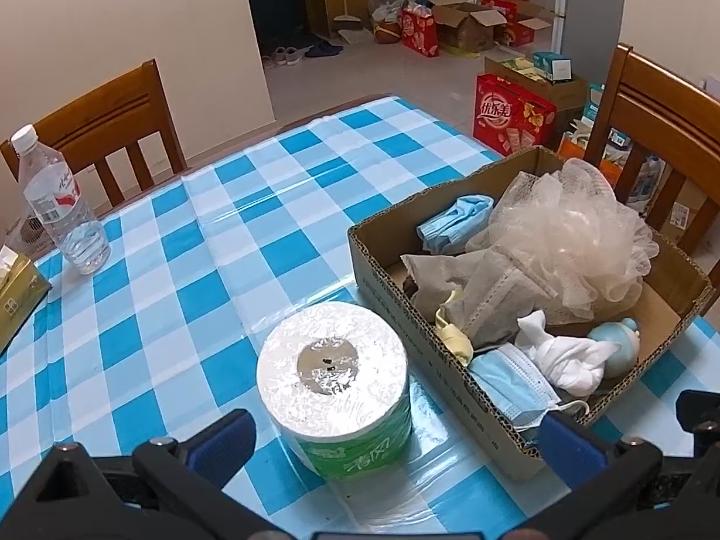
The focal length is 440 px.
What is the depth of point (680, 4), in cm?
104.0
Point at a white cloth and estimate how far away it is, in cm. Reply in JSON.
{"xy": [570, 362], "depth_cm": 30.4}
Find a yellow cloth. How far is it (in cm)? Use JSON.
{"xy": [456, 340], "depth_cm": 33.3}
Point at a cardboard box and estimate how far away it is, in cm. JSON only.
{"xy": [511, 118], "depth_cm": 170.5}
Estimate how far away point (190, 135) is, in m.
1.849
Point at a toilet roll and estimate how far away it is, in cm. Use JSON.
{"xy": [332, 370], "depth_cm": 26.9}
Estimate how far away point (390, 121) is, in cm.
65.0
